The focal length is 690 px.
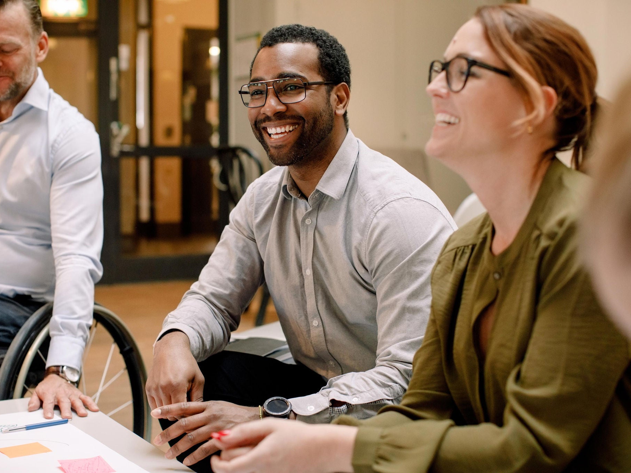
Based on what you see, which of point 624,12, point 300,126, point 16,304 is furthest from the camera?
point 624,12

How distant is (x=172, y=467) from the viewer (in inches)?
40.5

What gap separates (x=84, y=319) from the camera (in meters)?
1.71

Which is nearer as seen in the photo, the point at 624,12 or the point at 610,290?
the point at 610,290

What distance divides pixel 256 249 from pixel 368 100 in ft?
12.9

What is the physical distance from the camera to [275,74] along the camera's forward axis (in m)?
1.56

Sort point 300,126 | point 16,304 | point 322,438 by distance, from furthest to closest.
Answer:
point 16,304 → point 300,126 → point 322,438

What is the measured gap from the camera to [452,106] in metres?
0.91

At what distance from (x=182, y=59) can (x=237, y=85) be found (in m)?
0.51

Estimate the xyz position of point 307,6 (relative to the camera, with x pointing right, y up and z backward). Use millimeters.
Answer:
(-62, 1765, -5289)

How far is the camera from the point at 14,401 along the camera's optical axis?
136 cm

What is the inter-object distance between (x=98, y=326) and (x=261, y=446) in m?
3.82

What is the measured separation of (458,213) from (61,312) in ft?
5.79

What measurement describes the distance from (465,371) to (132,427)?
4.82 ft

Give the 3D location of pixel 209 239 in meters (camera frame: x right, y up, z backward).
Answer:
(-0.93, -0.03, -6.00)

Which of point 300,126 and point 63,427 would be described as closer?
point 63,427

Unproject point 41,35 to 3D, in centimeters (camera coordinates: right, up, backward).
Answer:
(-79, 58, -199)

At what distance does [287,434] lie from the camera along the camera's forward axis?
0.82 m

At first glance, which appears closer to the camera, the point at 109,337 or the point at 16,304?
the point at 16,304

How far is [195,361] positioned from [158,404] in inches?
4.3

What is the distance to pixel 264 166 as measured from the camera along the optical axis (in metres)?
5.46

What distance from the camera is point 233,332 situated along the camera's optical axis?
274 cm

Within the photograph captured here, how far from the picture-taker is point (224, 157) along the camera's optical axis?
14.7 ft
